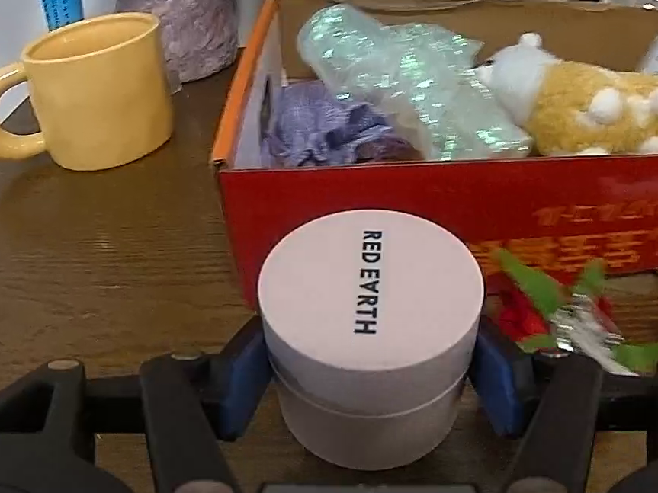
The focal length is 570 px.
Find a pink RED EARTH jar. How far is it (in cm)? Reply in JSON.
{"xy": [369, 309], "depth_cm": 12.5}
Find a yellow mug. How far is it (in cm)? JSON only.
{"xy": [88, 92], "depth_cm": 30.1}
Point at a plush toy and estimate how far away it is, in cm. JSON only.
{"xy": [592, 107], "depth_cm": 28.7}
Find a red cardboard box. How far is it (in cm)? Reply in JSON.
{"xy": [530, 202], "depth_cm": 20.7}
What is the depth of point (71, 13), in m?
0.414
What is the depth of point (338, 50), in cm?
30.7
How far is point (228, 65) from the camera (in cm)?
46.9
